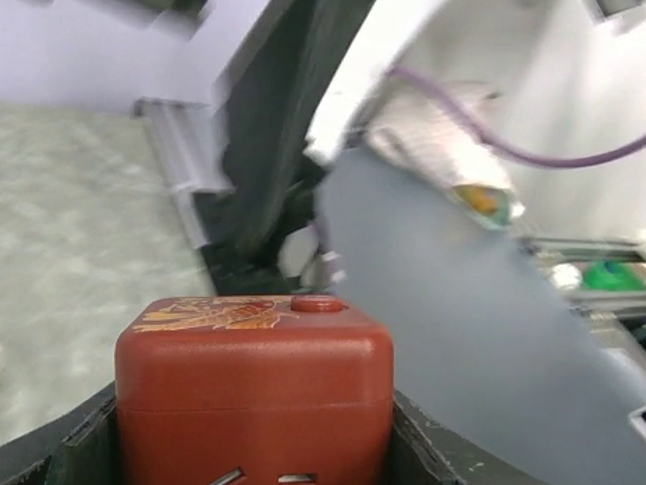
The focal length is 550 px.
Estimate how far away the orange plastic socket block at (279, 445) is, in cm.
11.2
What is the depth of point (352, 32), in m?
0.15
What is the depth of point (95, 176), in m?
0.57
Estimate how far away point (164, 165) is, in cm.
62.2
